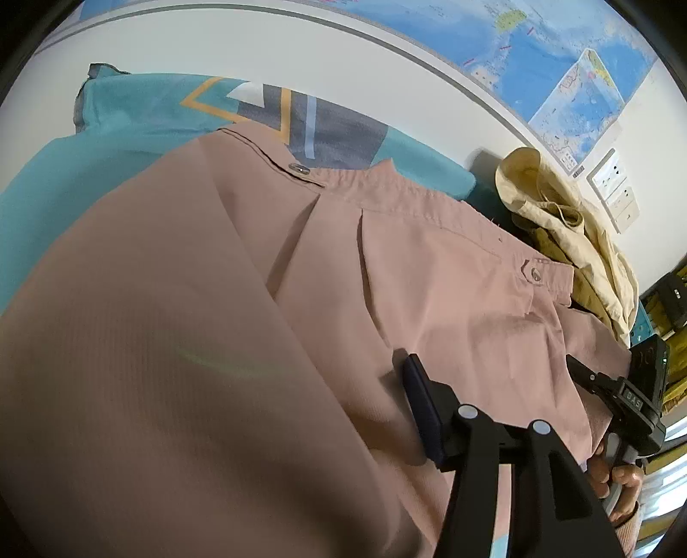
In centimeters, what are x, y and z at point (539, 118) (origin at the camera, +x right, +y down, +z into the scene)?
(26.2, -23.9, 22.2)

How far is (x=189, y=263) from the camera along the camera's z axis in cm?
9.4

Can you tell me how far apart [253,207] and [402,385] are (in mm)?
115

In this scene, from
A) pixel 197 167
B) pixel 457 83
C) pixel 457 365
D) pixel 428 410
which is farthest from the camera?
pixel 457 83

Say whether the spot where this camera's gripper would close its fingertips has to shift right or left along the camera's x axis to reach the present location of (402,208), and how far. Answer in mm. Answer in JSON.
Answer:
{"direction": "right", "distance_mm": 40}

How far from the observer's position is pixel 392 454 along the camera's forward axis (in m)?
0.09

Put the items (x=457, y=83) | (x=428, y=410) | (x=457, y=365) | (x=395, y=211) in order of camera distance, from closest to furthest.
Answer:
(x=428, y=410)
(x=457, y=365)
(x=395, y=211)
(x=457, y=83)

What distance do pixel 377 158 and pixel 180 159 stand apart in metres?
0.24

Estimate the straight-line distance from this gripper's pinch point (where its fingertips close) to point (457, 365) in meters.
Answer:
0.06

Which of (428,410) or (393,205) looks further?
(393,205)

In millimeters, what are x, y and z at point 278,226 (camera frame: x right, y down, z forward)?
(-35, -36, 132)

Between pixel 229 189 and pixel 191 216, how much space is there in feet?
0.10

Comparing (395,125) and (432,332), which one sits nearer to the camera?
(432,332)

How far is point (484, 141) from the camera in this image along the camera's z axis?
0.27 meters

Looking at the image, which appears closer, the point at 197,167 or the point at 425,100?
the point at 197,167

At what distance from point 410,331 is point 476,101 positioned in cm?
29.7

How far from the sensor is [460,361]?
0.448 feet

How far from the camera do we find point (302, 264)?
124mm

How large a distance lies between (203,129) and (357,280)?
0.841 feet

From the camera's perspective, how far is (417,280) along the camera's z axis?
15.0 cm

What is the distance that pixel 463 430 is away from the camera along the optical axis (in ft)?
0.24

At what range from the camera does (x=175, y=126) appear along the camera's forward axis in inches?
8.12

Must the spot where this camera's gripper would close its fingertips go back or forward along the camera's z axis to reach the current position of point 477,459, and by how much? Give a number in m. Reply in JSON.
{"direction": "back", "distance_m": 0.072}

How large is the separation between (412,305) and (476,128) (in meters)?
0.28

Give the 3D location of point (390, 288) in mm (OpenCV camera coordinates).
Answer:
(24, -4, 140)

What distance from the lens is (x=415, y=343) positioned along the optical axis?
0.13 m

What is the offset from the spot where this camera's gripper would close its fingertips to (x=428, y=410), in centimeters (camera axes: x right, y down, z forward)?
(3.1, 0.8, -4.3)
